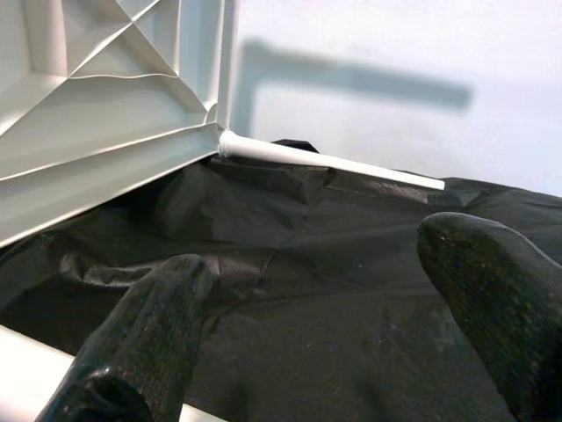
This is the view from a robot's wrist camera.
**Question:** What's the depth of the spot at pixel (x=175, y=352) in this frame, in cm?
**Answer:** 7.3 centimetres

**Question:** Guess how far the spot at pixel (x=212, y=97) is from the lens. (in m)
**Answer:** 0.480 metres

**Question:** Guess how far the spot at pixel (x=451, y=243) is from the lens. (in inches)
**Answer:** 3.3 inches

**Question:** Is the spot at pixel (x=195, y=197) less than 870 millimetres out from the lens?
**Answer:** yes

